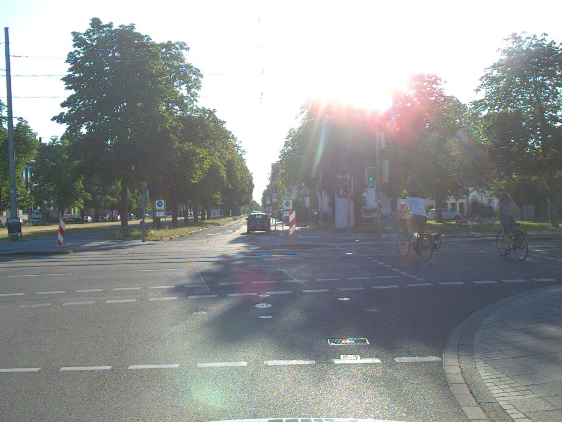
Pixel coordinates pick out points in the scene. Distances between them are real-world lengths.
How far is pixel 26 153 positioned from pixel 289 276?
60.5m

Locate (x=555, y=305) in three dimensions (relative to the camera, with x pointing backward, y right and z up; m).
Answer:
(-8.48, 4.10, -1.34)

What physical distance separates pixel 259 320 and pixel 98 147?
33294 mm

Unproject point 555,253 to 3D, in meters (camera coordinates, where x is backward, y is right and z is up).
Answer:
(-16.24, 7.88, -1.16)

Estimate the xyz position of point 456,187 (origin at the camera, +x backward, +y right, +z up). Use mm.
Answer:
(-54872, 17037, 2174)

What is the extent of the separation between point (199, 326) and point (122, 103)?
111 ft

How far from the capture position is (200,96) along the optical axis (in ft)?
157

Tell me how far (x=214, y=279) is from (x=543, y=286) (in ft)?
22.0

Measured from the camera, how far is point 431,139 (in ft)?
113

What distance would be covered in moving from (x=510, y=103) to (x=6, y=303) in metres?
31.7

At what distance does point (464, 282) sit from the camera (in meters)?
11.1

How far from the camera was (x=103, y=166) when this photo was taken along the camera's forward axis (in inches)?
1372

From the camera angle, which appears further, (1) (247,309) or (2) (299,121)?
(2) (299,121)

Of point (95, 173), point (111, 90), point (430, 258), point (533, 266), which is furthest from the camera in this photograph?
point (95, 173)

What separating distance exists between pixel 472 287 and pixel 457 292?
682mm

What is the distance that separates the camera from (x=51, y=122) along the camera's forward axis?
3538 cm

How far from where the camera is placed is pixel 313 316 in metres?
8.31

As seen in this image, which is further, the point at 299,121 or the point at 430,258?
the point at 299,121

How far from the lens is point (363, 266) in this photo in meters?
14.3

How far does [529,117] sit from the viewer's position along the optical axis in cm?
3835

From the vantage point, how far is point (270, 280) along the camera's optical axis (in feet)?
39.2

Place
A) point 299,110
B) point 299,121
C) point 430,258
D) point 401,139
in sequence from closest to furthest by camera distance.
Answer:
point 430,258, point 401,139, point 299,110, point 299,121
